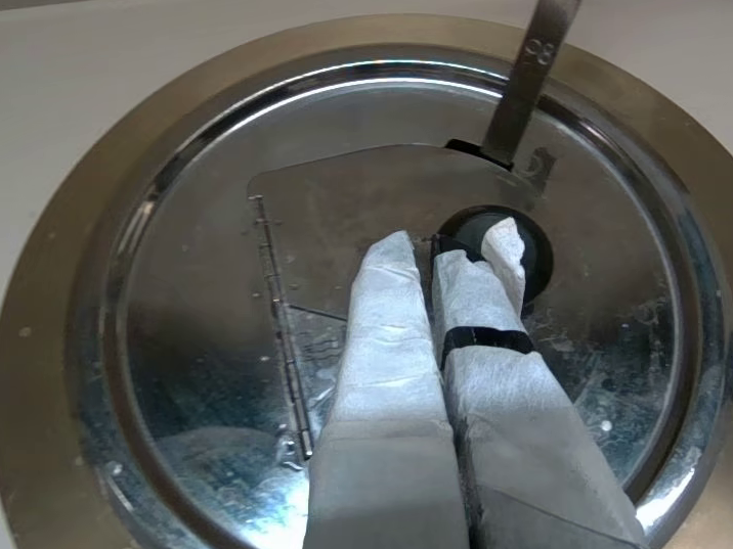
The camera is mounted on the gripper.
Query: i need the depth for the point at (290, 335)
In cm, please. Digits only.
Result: 23.1
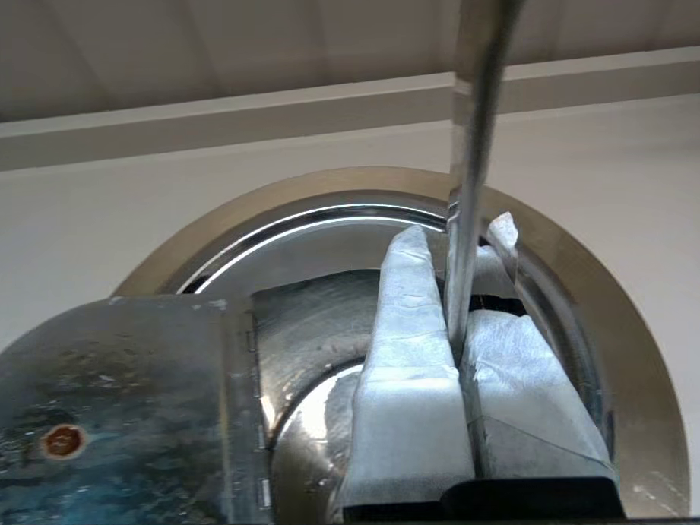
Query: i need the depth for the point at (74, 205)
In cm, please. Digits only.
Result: 31.0
